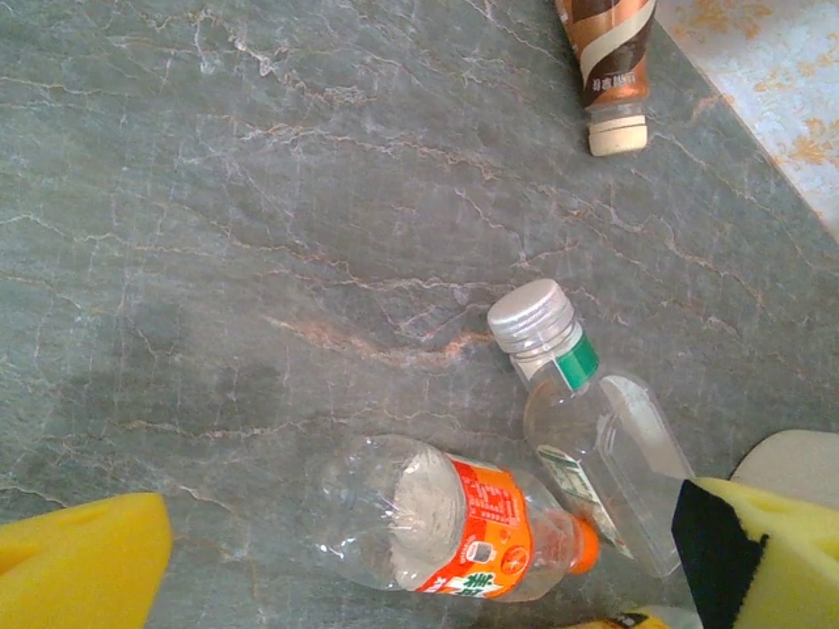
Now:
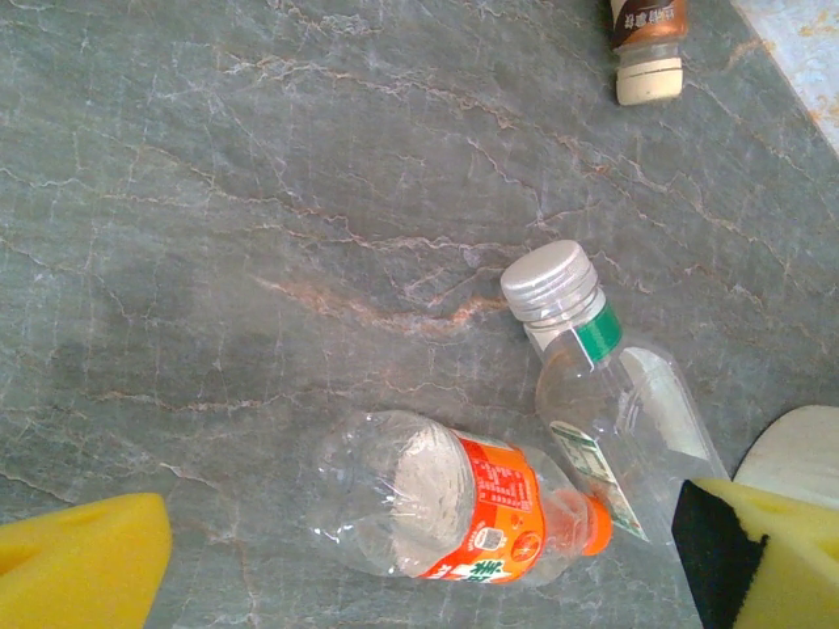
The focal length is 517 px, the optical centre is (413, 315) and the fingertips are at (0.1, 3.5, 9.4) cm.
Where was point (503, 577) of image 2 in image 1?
[495, 590]
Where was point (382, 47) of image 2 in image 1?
[377, 113]
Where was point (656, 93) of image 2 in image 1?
[624, 146]
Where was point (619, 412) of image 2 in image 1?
[597, 434]
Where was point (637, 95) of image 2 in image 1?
[607, 147]
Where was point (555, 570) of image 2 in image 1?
[544, 585]
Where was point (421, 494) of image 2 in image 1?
[416, 509]
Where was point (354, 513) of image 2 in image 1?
[356, 527]
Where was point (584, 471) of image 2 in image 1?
[570, 492]
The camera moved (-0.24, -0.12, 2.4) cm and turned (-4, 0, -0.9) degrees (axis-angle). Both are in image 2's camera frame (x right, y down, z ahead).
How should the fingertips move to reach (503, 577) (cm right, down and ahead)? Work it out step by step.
Match in image 1: (495, 590)
Lens distortion: small
Corrected for the turn = (495, 590) rotated by (4, 0, 0.9) degrees = (488, 546)
Disparity in y = 546 - 577 = -31 px
Pixels from centre = 546 - 315 = 231 px
Depth = (focal length * move down - pixels from centre * move ahead) / disparity = (517 * (-0.12) - 231 * 2.4) / (-31) = (-62.04 - 554.4) / (-31) = -616.44 / (-31) = 19.9 cm
Right of the camera = (x - centre x) * depth / focal length = (503 - 413) * 19.9 / 517 = 3.5 cm
Down from the camera = (y - centre y) * depth / focal length = (577 - 315) * 19.9 / 517 = 10.1 cm
From the fingertips = (right, down, depth) - fingertips = (3.5, 10.1, 19.9) - (0.1, 3.5, 9.4) = (3.4, 6.6, 10.5) cm
Would closing now pinch that exact spot? no
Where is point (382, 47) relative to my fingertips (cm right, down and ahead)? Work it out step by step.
Match in image 1: (377, 113)
Lens distortion: small
Corrected for the turn = (377, 113) rotated by (4, 0, 0.9) degrees = (379, 70)
Disparity in y = 70 - 47 = 23 px
Pixels from centre = 70 - 315 = -245 px
Depth = (focal length * move down - pixels from centre * move ahead) / disparity = (517 * (-0.12) - (-245) * 2.4) / 23 = (-62.04 - (-588)) / 23 = 525.96 / 23 = 22.9 cm
Right of the camera = (x - centre x) * depth / focal length = (382 - 413) * 22.9 / 517 = -1.4 cm
Down from the camera = (y - centre y) * depth / focal length = (47 - 315) * 22.9 / 517 = -11.9 cm
From the fingertips = (right, down, depth) - fingertips = (-1.4, -11.9, 22.9) - (0.1, 3.5, 9.4) = (-1.5, -15.4, 13.5) cm
Would closing now pinch that exact spot? no
